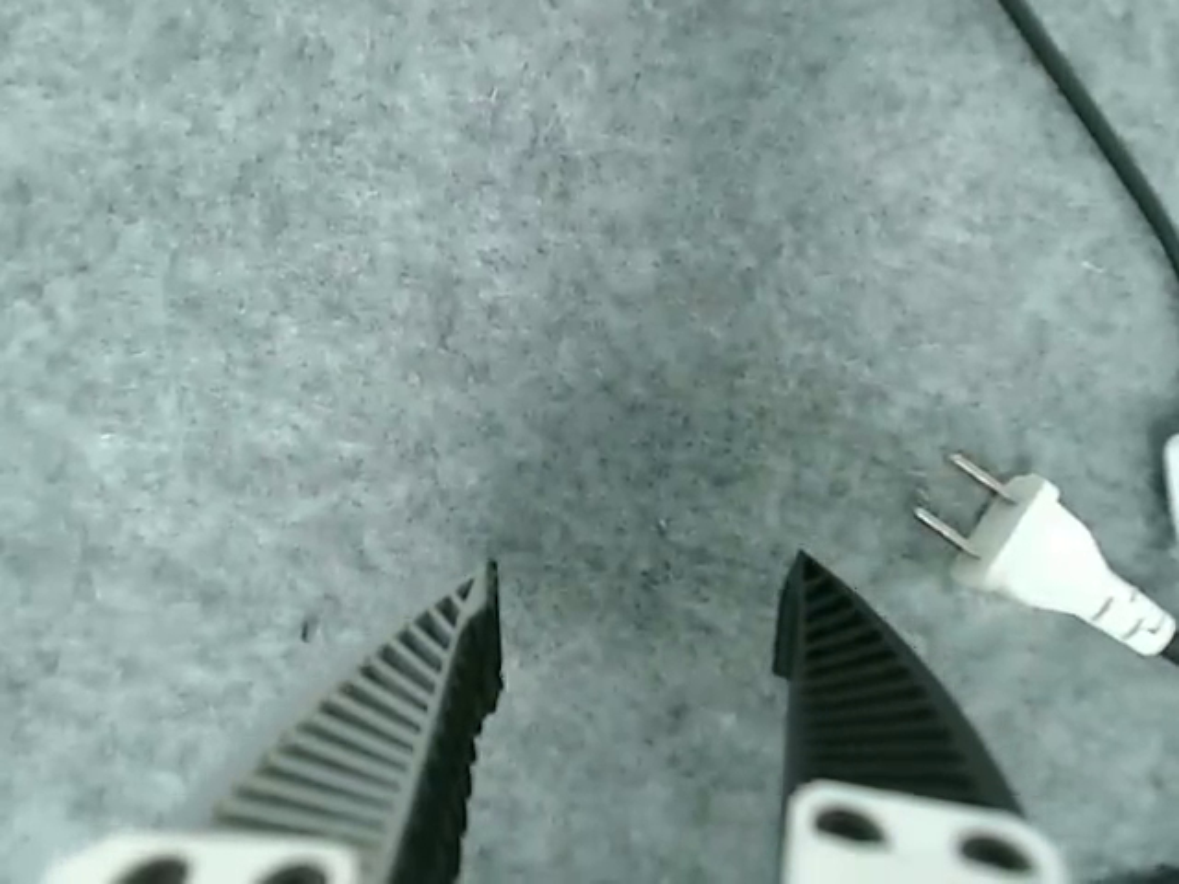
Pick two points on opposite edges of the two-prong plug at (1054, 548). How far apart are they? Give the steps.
Actual span: about 2.0 cm
Edges: (1031, 607), (1069, 511)
Span in the image = sqrt((1069 - 1031)^2 + (607 - 511)^2) = 103 px
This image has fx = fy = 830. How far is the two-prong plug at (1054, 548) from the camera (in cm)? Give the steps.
Distance from the camera = focal length * actual span / span in the image = 830 * 2.0 / 103 = 16.1 cm
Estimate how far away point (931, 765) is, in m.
0.083
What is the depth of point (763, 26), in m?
0.168
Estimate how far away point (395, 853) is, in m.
0.074
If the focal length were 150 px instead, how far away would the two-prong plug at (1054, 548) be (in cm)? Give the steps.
Distance from the camera = focal length * actual span / span in the image = 150 * 2.0 / 103 = 2.9 cm
